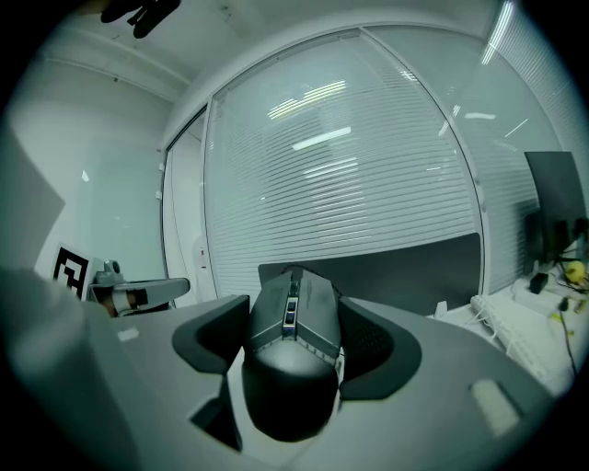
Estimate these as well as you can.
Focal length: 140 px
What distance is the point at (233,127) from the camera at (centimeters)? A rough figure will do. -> 67 centimeters
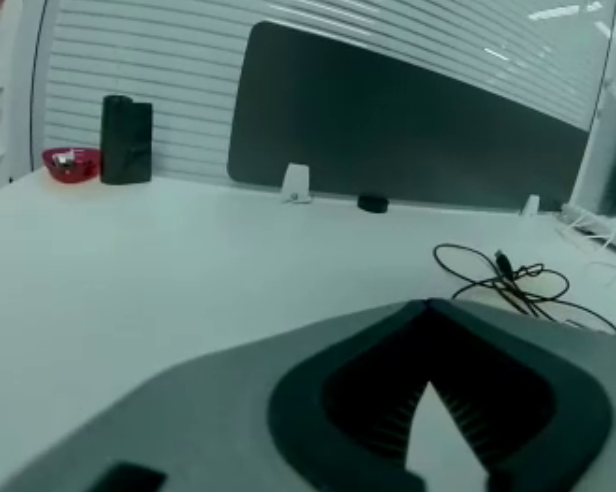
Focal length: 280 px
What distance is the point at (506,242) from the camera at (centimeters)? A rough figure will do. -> 40 centimeters
